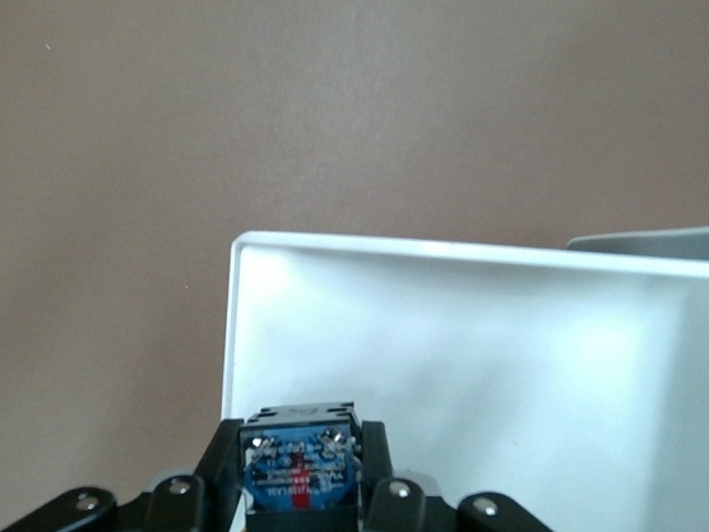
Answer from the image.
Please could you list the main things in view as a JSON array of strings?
["brown surface", "white container", "grey object", "black mechanical parts", "blue electronic module"]
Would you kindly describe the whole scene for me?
The view looks down on a plain brown surface with a shallow, white, straight-sided container on it. Black mechanical parts with a small blue electronic module reach in from the bottom edge, and part of a grey object shows at the right.
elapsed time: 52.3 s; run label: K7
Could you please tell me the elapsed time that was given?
52.3 s
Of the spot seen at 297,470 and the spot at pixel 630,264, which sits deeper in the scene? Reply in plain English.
In this photo, of the spot seen at 297,470 and the spot at pixel 630,264, the more distant one is the spot at pixel 630,264.
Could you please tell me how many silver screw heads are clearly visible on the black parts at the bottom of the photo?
Four
